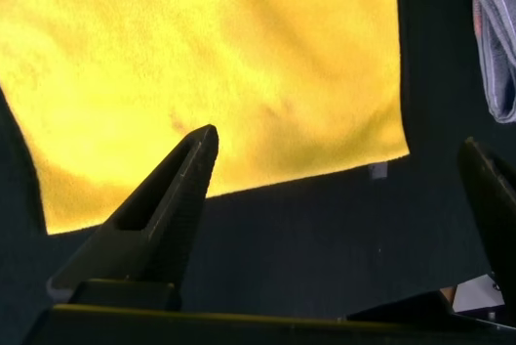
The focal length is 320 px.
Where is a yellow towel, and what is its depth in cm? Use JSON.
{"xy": [216, 79], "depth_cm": 22.2}
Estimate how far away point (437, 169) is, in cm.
30.4
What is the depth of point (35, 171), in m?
0.22
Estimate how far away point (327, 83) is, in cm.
24.0
